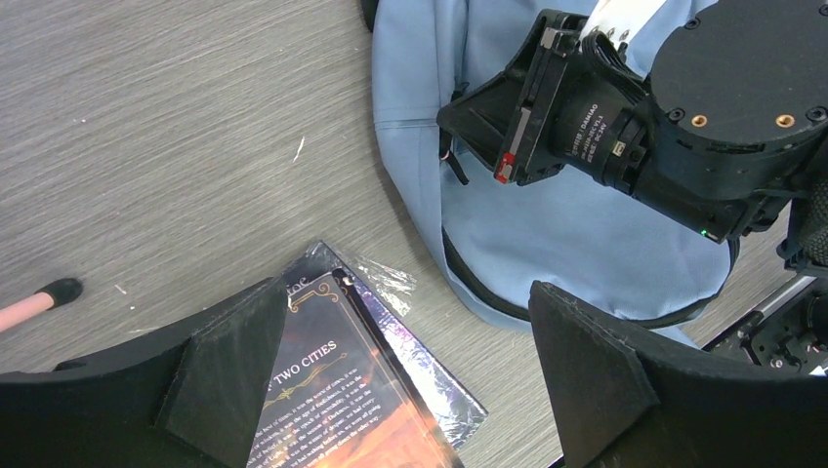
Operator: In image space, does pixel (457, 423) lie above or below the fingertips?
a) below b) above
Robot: a)
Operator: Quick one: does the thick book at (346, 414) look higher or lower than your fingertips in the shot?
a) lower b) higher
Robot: a)
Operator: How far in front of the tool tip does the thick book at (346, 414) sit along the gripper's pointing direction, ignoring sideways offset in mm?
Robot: 14 millimeters.
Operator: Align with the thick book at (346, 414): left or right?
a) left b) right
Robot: a)
